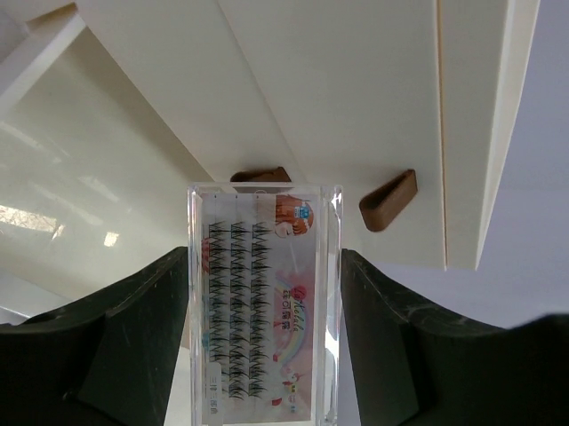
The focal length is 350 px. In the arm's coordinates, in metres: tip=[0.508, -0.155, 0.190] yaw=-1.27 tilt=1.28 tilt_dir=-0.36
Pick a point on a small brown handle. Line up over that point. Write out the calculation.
Small brown handle: at (380, 206)
Going straight down, the gripper lands at: (265, 255)
Error right in the picture ≈ 0.053 m
Error up in the picture ≈ 0.021 m
Picture right, in the arm's axes = (cos(yaw), sin(yaw)) = (cos(-1.27), sin(-1.27)) = (0.296, -0.955)
Picture up, in the arm's axes = (-sin(yaw), cos(yaw)) = (0.955, 0.296)
Move = error right * picture right + error up * picture up = 0.053 * (0.296, -0.955) + 0.021 * (0.955, 0.296) = (0.036, -0.044) m
Goal = tip + move = (0.508, -0.155) + (0.036, -0.044) = (0.544, -0.199) m
Length of the move = sqrt(0.036^2 + (-0.044)^2) = 0.057 m
Lined up before the move (within 0.02 m)? 0.057 >= 0.02, so no
